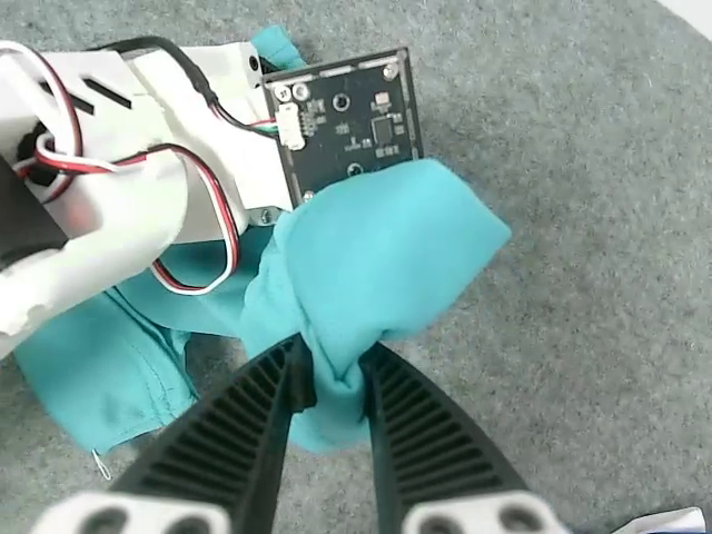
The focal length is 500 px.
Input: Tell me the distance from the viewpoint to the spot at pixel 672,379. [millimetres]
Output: 311 mm.
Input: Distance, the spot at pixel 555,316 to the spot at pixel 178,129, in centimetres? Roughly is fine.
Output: 23 cm.
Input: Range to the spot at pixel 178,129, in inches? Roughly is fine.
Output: 6 in.
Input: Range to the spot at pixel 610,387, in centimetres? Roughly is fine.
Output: 30 cm.
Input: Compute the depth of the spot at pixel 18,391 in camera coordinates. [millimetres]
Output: 247 mm.
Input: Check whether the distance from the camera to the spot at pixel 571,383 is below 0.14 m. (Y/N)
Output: N.
